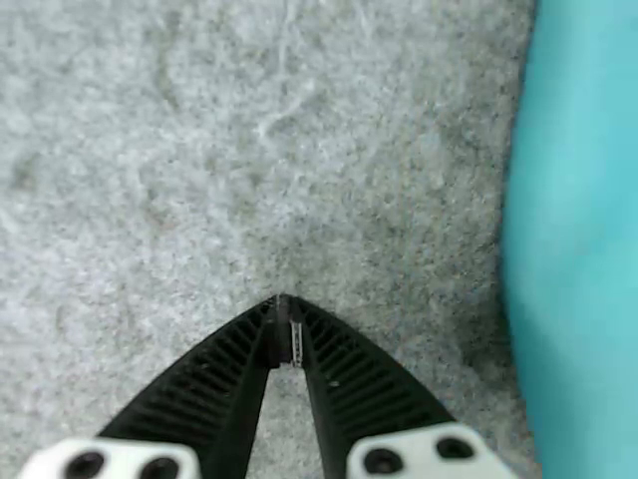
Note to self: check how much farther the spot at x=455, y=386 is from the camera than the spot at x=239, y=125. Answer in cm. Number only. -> 2.0
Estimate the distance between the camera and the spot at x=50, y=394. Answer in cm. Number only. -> 12.5
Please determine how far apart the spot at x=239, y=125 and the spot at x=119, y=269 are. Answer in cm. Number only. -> 4.9
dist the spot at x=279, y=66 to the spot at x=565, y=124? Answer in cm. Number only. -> 6.7
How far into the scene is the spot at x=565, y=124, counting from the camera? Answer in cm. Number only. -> 10.2
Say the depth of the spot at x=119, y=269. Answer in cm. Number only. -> 11.8
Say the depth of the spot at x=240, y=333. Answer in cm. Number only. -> 10.8
